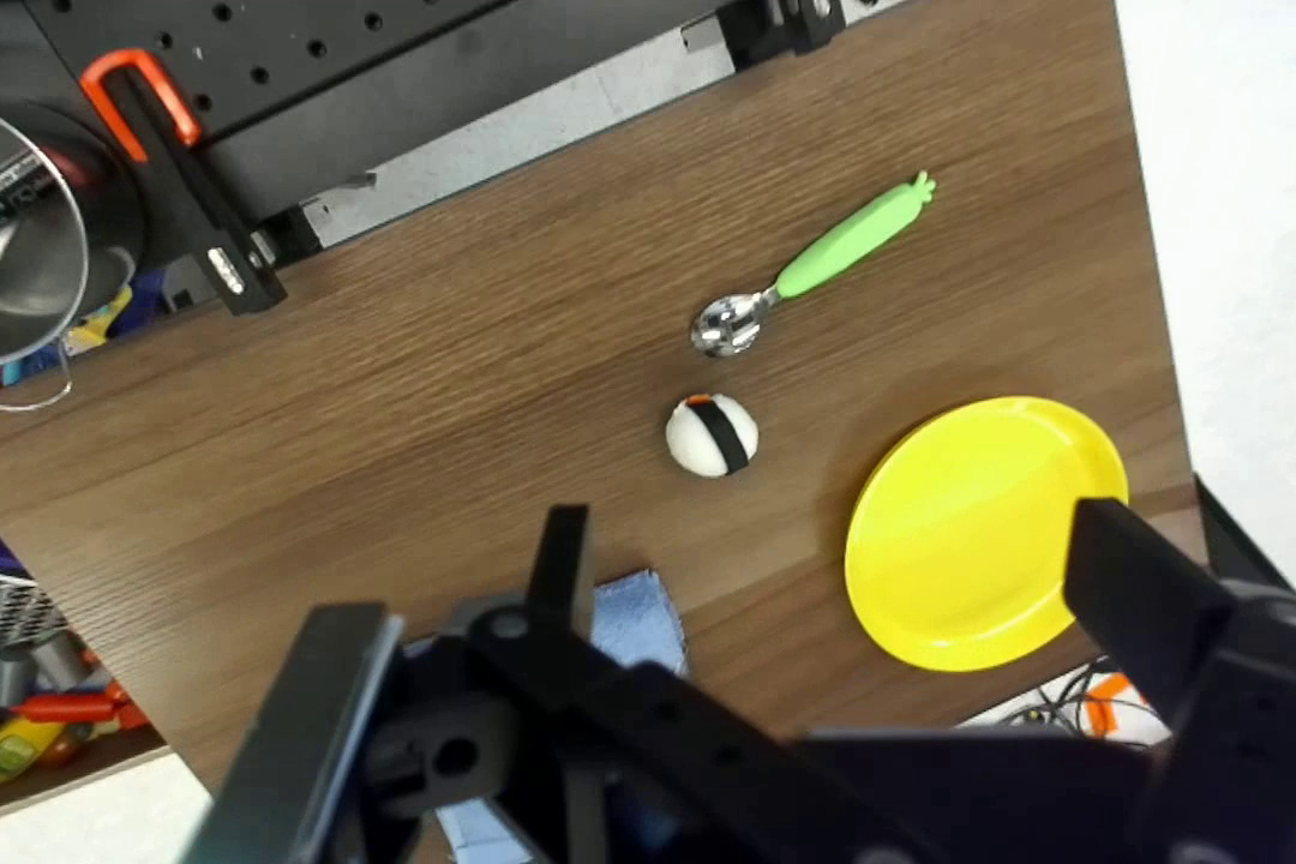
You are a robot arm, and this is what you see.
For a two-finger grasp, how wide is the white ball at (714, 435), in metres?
Around 0.049 metres across.
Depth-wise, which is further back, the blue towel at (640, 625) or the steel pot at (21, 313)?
That's the blue towel.
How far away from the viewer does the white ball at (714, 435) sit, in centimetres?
Roughly 45.3 centimetres.
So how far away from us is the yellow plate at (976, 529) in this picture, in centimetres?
The yellow plate at (976, 529) sits about 54.0 centimetres away.
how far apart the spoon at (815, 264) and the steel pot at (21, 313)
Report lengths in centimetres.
About 34.4 centimetres.
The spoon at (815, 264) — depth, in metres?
Looks like 0.453 metres.
